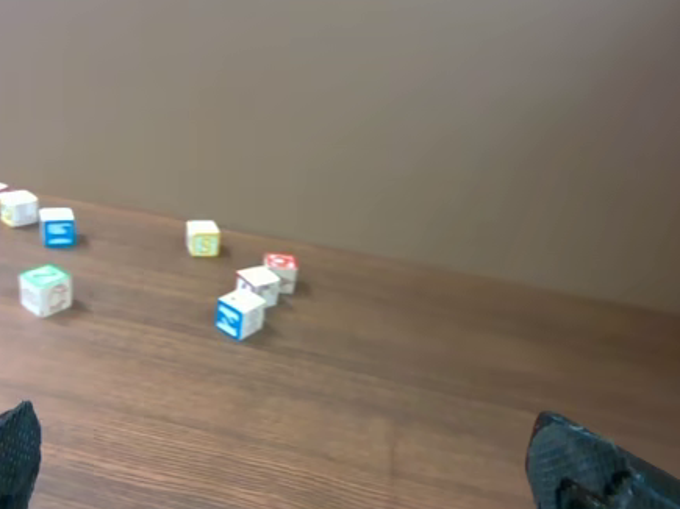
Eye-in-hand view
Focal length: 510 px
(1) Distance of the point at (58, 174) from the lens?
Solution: 60.7cm.
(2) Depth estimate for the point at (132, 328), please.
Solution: 41.0cm.
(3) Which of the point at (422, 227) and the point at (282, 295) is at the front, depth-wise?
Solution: The point at (282, 295).
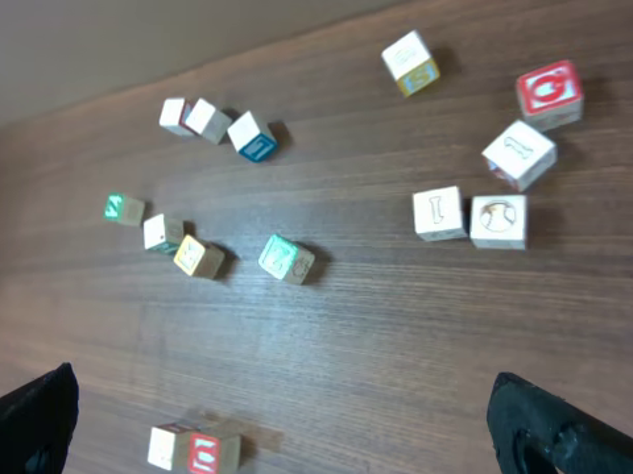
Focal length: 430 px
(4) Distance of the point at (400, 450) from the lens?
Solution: 30.2cm.
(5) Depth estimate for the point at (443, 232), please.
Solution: 30.2cm.
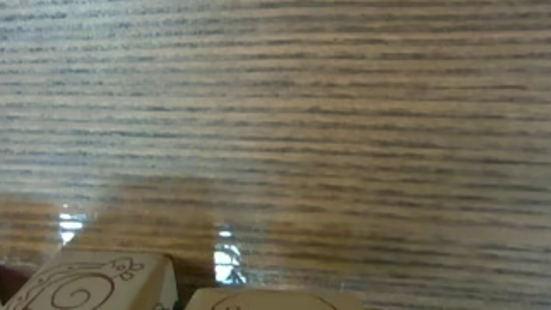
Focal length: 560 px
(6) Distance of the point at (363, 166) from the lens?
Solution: 11.3cm.
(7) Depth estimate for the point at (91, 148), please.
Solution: 12.3cm.
